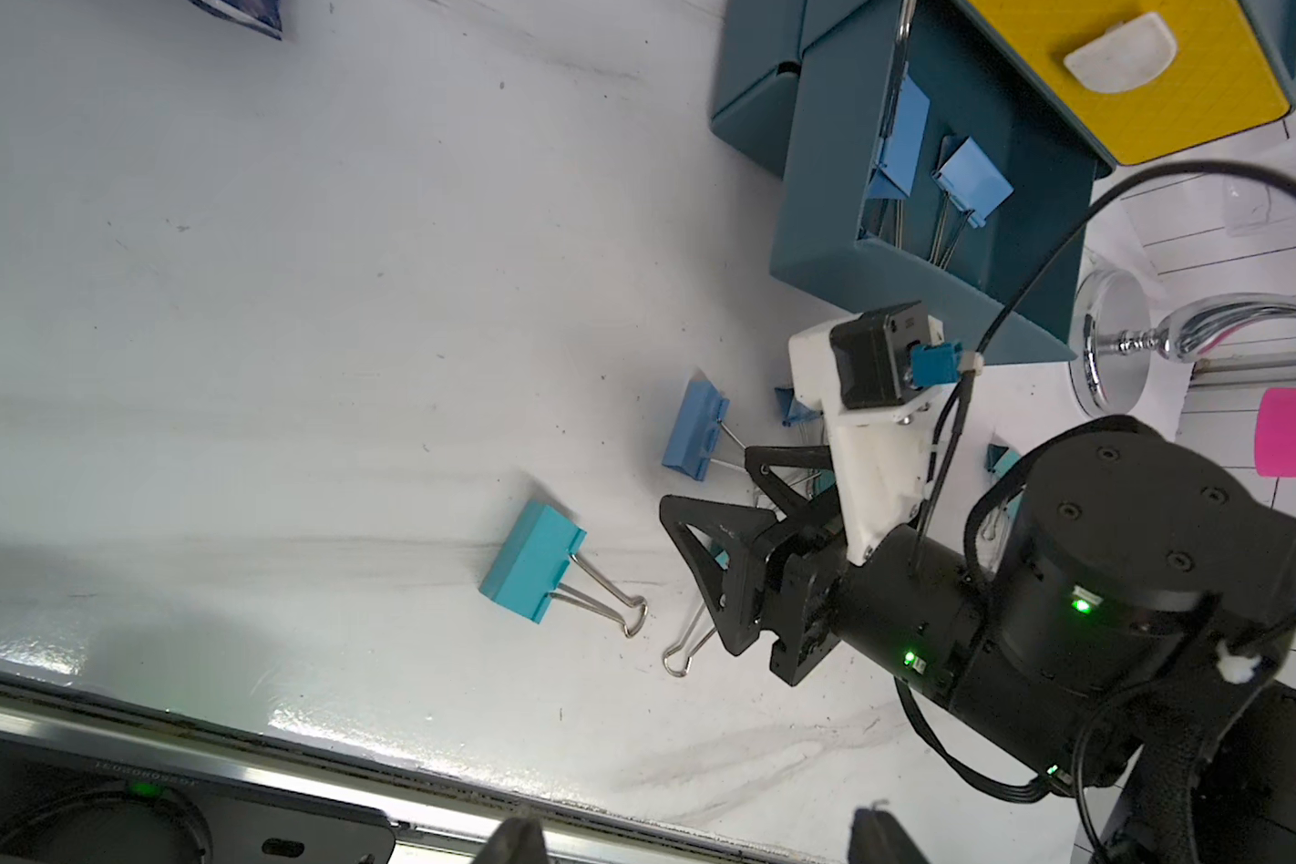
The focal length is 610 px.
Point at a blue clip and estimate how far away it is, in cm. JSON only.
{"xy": [690, 447], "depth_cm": 36.5}
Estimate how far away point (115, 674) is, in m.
0.236
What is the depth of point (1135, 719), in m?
0.184
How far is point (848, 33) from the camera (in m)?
0.279
